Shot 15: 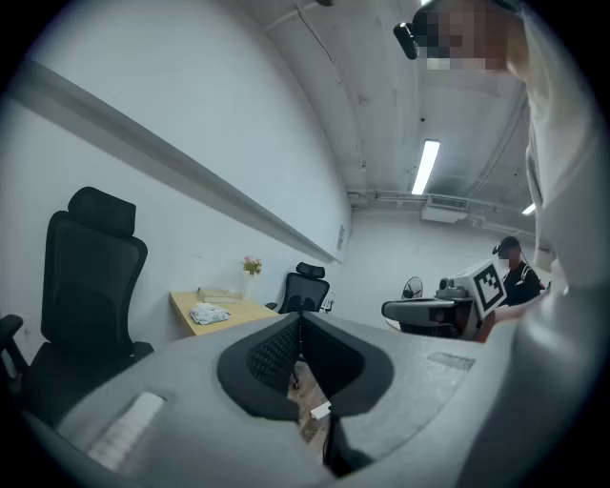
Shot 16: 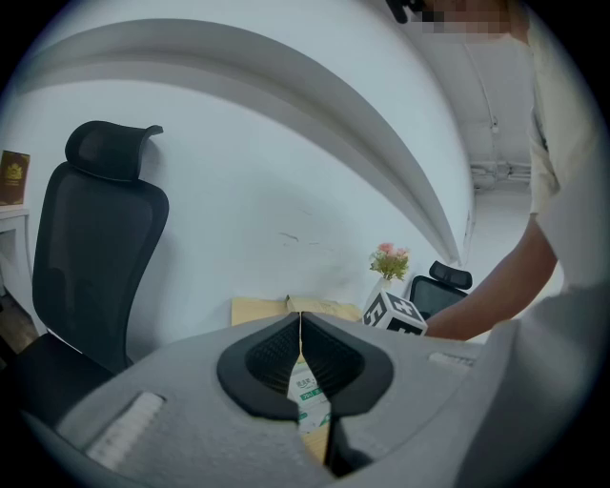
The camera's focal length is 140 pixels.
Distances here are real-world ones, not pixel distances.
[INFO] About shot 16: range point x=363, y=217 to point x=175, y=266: 75 centimeters
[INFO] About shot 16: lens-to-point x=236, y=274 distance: 44 centimeters
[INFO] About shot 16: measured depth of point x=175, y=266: 35 centimeters
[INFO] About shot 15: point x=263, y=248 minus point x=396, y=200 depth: -192 centimeters
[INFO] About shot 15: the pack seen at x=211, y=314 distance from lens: 57 centimeters
